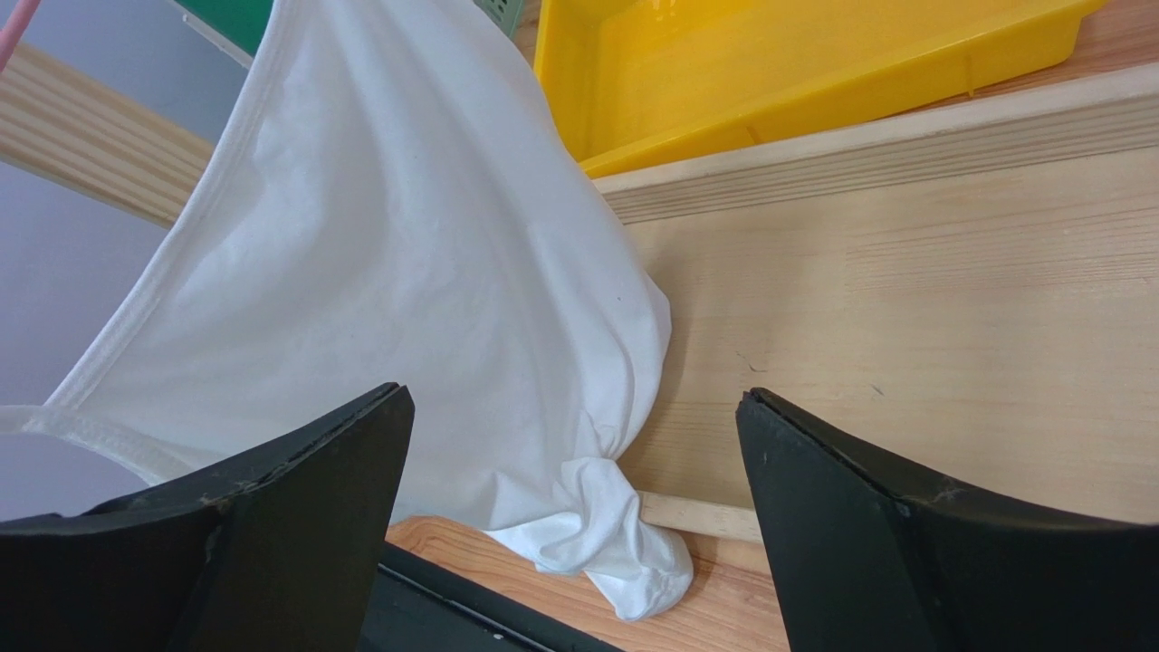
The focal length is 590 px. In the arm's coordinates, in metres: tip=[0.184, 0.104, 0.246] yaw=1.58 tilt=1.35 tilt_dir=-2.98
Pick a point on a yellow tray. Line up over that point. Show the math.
Yellow tray: at (682, 78)
Spot straight below the gripper: (805, 494)
Error right in the image ≈ -0.044 m
Error up in the image ≈ 0.337 m
Image right, in the arm's axes = (cos(yaw), sin(yaw)) = (cos(1.58), sin(1.58)) = (-0.009, 1.000)
Image up, in the arm's axes = (-sin(yaw), cos(yaw)) = (-1.000, -0.009)
Move = error right * image right + error up * image up = -0.044 * (-0.009, 1.000) + 0.337 * (-1.000, -0.009) = (-0.337, -0.047) m
Target = tip + move = (0.184, 0.104) + (-0.337, -0.047) = (-0.153, 0.057) m
Distance to move = sqrt((-0.337)^2 + (-0.047)^2) = 0.340 m
Lined up before the move (within 0.02 m)? 0.340 >= 0.02, so no
